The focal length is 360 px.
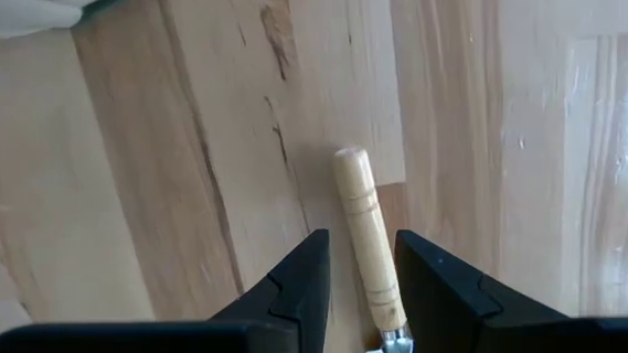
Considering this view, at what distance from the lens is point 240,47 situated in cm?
15.6

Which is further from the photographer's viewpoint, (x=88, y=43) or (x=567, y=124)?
(x=567, y=124)

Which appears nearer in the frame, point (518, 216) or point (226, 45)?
point (226, 45)

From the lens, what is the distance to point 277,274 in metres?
0.075

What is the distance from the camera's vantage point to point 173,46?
0.152 metres

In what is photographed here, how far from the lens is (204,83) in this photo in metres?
0.157

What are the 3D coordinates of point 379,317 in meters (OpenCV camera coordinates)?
(0.034, 0.074, 0.184)

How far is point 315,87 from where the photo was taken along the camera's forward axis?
0.164 metres

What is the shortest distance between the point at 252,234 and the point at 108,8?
0.112 metres

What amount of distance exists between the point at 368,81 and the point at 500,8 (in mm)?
74

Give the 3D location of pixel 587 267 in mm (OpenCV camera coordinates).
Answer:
(166, 55, 204)

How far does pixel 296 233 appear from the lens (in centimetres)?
17.7

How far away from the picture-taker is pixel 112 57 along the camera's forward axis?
151 millimetres

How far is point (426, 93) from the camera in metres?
0.171

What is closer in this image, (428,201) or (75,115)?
(75,115)

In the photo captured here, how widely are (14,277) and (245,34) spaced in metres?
0.149

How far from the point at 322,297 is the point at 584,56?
189mm

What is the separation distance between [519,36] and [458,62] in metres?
0.034

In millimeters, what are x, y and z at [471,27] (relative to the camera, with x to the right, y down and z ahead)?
(76, -72, 166)

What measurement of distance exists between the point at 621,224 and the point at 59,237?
0.986 feet

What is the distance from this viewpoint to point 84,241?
0.542ft
